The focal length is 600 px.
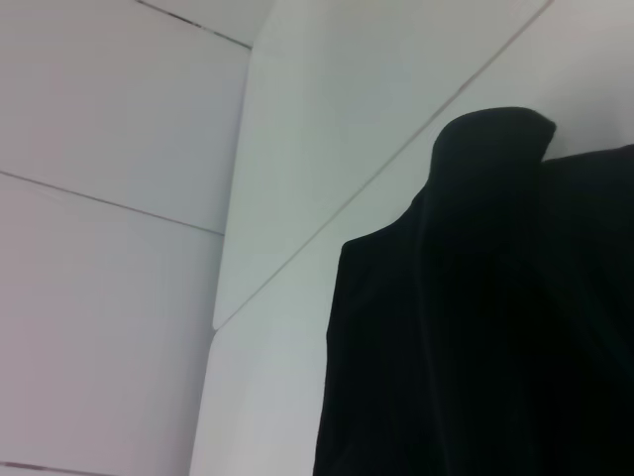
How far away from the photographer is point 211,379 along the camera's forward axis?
82.8cm

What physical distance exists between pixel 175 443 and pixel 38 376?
210 mm

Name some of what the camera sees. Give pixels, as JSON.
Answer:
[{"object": "shirt", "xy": [475, 328]}]

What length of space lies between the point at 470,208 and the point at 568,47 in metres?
0.126

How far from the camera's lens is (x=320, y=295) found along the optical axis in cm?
55.9

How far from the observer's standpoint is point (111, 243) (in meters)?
0.922

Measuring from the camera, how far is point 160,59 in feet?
3.511

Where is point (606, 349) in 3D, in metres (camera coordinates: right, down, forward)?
(0.112, 0.043, 0.239)

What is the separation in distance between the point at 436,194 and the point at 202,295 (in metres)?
0.724

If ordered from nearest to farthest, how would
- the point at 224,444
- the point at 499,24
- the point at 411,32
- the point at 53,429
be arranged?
1. the point at 499,24
2. the point at 411,32
3. the point at 224,444
4. the point at 53,429

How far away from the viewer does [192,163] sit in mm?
1031

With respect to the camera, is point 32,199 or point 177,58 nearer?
point 32,199

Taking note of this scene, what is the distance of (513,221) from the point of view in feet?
0.902

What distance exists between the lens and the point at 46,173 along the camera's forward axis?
0.914 metres

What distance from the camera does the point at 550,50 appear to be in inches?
13.72

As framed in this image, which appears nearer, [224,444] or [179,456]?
[224,444]

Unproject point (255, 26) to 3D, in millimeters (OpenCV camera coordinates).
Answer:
(-126, -398, 1125)

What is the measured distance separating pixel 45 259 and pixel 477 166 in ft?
2.494
